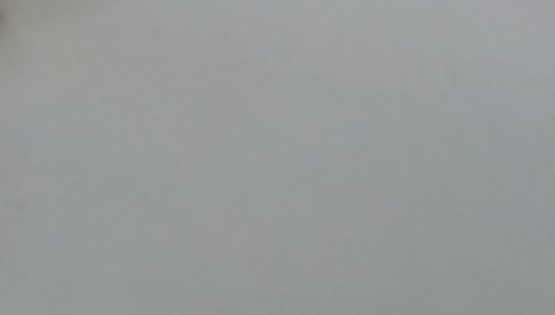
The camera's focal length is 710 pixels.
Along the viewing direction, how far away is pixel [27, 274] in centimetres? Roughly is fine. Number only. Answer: 23
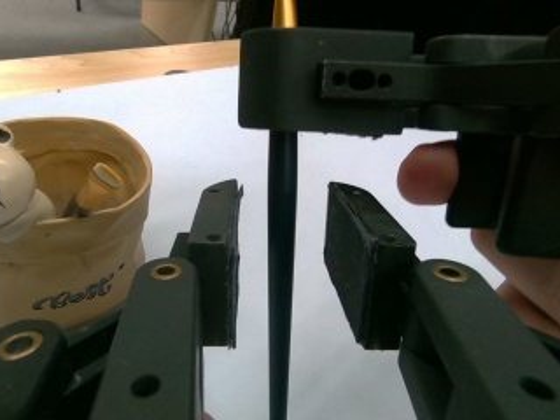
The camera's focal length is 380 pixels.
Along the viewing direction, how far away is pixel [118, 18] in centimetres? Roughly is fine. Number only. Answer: 205
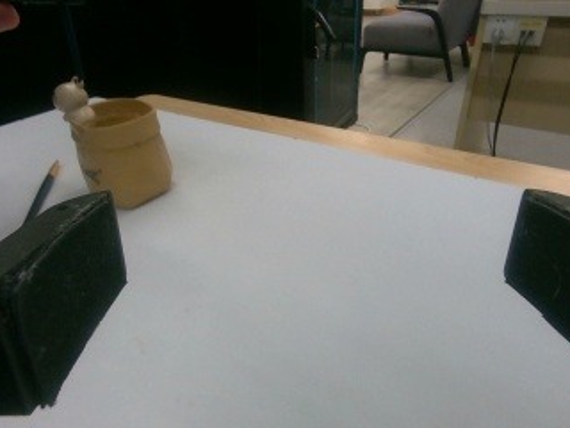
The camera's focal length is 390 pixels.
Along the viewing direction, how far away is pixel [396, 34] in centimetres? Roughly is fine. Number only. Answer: 311
